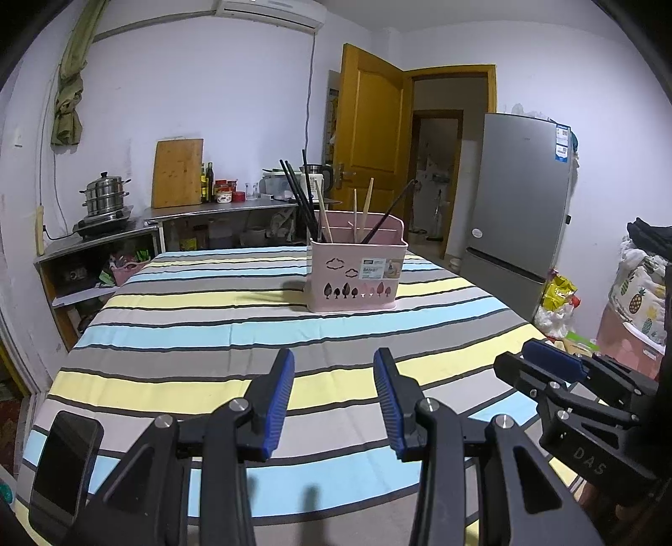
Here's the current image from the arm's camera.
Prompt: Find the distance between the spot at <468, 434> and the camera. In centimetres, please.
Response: 6.5 centimetres or so.

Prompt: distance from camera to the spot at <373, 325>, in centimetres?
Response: Roughly 36.2 centimetres from the viewpoint.

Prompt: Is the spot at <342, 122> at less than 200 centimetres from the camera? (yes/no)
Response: yes

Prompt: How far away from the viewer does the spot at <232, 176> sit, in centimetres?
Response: Roughly 153.8 centimetres from the viewpoint.

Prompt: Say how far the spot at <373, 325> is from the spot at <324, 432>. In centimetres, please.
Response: Somewhere around 18.8 centimetres.

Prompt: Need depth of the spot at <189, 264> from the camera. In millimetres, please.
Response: The camera is 525 millimetres from the spot at <189, 264>.

